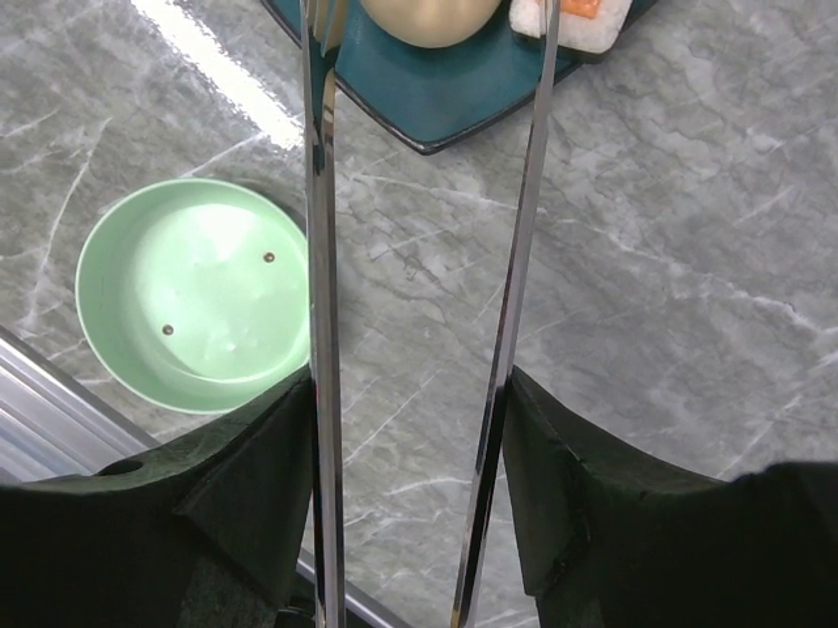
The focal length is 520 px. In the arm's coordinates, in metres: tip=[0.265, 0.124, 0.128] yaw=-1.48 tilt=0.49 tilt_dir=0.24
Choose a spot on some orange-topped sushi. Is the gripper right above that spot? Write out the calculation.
Orange-topped sushi: at (592, 22)
Spot straight below the gripper: (440, 258)
Gap right in the image ~ 0.056 m
Gap up in the image ~ 0.099 m
Image right, in the arm's axes = (cos(yaw), sin(yaw)) = (cos(-1.48), sin(-1.48)) = (0.091, -0.996)
Image up, in the arm's axes = (-sin(yaw), cos(yaw)) = (0.996, 0.091)
Move = gap right * image right + gap up * image up = 0.056 * (0.091, -0.996) + 0.099 * (0.996, 0.091) = (0.104, -0.047) m
Goal = tip + move = (0.265, 0.124) + (0.104, -0.047) = (0.369, 0.077) m
Length of the move = sqrt(0.104**2 + (-0.047)**2) = 0.114 m
Lined up (within 0.02 m)? 0.114 >= 0.02, so no
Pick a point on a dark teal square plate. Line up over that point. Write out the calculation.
Dark teal square plate: at (432, 97)
Spot straight below the gripper: (440, 258)
Gap right in the image ~ -0.002 m
Gap up in the image ~ 0.076 m
Image right, in the arm's axes = (cos(yaw), sin(yaw)) = (cos(-1.48), sin(-1.48)) = (0.091, -0.996)
Image up, in the arm's axes = (-sin(yaw), cos(yaw)) = (0.996, 0.091)
Move = gap right * image right + gap up * image up = -0.002 * (0.091, -0.996) + 0.076 * (0.996, 0.091) = (0.076, 0.009) m
Goal = tip + move = (0.265, 0.124) + (0.076, 0.009) = (0.341, 0.133) m
Length of the move = sqrt(0.076**2 + 0.009**2) = 0.077 m
Lined up before moving (within 0.02 m)? 0.077 >= 0.02, so no
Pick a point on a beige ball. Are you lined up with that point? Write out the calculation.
Beige ball: at (420, 22)
Spot straight below the gripper: (440, 258)
Gap right in the image ~ -0.004 m
Gap up in the image ~ 0.101 m
Image right, in the arm's axes = (cos(yaw), sin(yaw)) = (cos(-1.48), sin(-1.48)) = (0.091, -0.996)
Image up, in the arm's axes = (-sin(yaw), cos(yaw)) = (0.996, 0.091)
Move = gap right * image right + gap up * image up = -0.004 * (0.091, -0.996) + 0.101 * (0.996, 0.091) = (0.100, 0.013) m
Goal = tip + move = (0.265, 0.124) + (0.100, 0.013) = (0.365, 0.137) m
Length of the move = sqrt(0.100**2 + 0.013**2) = 0.101 m
Lined up (within 0.02 m)? 0.101 >= 0.02, so no
